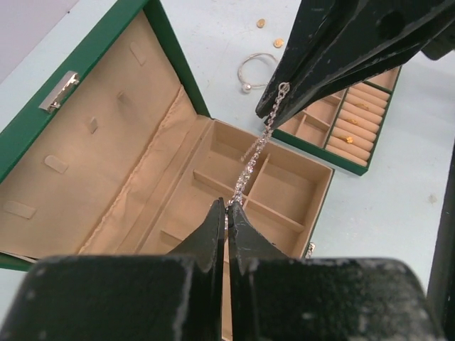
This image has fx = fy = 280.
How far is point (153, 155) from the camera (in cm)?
30.8
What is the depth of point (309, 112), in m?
0.43
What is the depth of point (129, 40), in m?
0.24
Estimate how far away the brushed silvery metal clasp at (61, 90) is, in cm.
18.7
